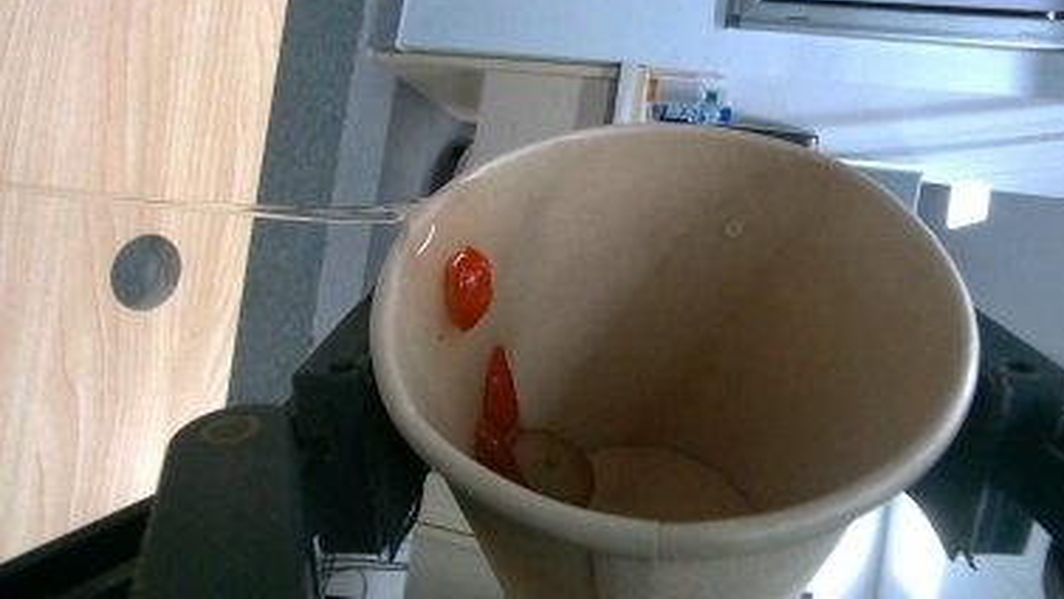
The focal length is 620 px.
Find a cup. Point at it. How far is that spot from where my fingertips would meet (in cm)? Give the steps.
Where the fingertips would meet: at (644, 295), depth: about 11.2 cm
Cup: at (729, 317), depth: about 12.8 cm
Ahead = object depth - fingertip depth = 12.8 - 11.2 = 1.6 cm
Right of the fingertips: about 1.9 cm
Down from the fingertips: about 0.6 cm
Distance = sqrt(ahead^2 + right^2 + down^2) = sqrt(1.6^2 + 1.9^2 + 0.6^2) = 2.6 cm
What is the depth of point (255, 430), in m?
0.064
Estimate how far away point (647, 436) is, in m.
0.160
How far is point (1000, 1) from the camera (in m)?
1.267
